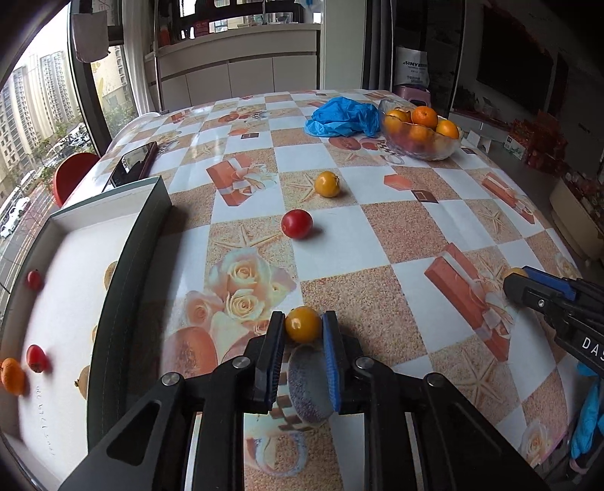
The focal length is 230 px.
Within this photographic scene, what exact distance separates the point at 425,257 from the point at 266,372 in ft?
0.467

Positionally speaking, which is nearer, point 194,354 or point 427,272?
point 194,354

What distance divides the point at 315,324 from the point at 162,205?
17.4 centimetres

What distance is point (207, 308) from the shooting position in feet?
0.449

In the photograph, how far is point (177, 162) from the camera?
26.5 centimetres

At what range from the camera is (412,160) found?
0.259 metres

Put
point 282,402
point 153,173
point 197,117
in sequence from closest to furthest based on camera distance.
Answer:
point 282,402
point 153,173
point 197,117

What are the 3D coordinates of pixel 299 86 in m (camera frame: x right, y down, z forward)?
(-0.036, -1.157, 1.265)

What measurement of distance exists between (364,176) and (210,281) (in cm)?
18.0

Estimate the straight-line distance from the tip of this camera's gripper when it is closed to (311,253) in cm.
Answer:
5.1

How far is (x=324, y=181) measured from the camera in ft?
0.623

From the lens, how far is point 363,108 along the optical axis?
28.5cm

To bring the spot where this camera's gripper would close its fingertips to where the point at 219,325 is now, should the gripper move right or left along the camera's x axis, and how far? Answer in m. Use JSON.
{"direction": "left", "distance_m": 0.052}

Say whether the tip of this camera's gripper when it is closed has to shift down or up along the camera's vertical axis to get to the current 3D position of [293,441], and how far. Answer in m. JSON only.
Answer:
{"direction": "down", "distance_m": 0.056}

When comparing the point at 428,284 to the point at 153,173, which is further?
the point at 153,173

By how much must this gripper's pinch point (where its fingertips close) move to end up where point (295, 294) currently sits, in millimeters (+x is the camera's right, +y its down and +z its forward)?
(-6, -12, 13)

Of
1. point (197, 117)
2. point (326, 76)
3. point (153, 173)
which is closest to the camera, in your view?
point (153, 173)

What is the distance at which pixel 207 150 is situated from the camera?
0.280 meters

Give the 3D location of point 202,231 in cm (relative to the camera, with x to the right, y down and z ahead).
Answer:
(-8.5, -2.2, 17.9)

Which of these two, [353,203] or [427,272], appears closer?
[427,272]

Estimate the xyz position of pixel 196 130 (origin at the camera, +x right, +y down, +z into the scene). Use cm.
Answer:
(-19.8, -23.3, 34.5)

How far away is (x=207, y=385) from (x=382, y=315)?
0.104m

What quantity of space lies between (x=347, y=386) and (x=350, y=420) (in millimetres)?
49

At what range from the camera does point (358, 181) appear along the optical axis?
22.1 cm

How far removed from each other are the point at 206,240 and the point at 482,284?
0.223 m

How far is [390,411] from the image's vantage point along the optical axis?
0.053m

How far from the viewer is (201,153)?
10.80 inches
